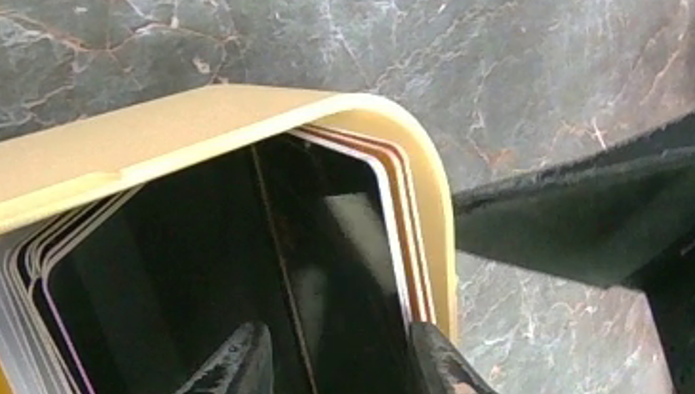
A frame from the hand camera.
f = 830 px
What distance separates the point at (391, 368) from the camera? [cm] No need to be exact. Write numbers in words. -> Eighteen centimetres
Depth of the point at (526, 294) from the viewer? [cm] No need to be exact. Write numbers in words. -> Thirty-two centimetres
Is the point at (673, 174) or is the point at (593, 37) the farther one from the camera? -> The point at (593, 37)
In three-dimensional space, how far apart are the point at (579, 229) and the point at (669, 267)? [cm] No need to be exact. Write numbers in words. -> Four centimetres
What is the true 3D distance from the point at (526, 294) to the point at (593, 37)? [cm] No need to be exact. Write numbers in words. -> Ten centimetres
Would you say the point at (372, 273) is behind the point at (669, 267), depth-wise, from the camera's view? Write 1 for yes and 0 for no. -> 0
